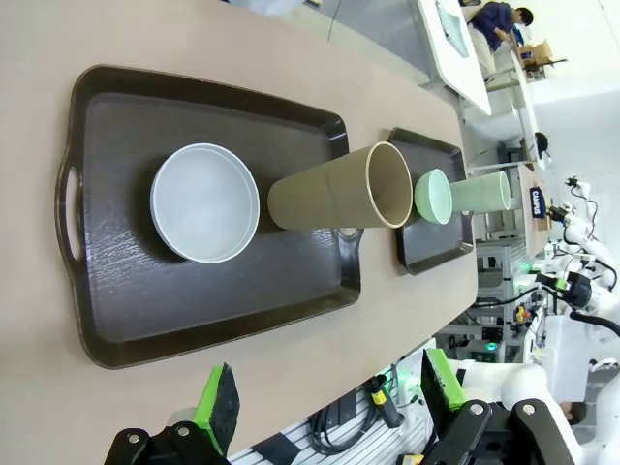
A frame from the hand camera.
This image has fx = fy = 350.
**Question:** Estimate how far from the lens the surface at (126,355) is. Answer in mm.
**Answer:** Roughly 298mm from the viewpoint.

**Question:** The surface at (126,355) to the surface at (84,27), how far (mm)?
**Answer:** It comes to 340mm.

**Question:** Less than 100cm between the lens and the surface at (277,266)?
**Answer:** yes

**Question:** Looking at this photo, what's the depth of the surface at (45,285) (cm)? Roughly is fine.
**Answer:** It's 25cm away.

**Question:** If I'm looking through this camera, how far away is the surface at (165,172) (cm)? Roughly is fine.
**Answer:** 34cm.

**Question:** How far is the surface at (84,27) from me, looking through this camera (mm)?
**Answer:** 268mm or so.

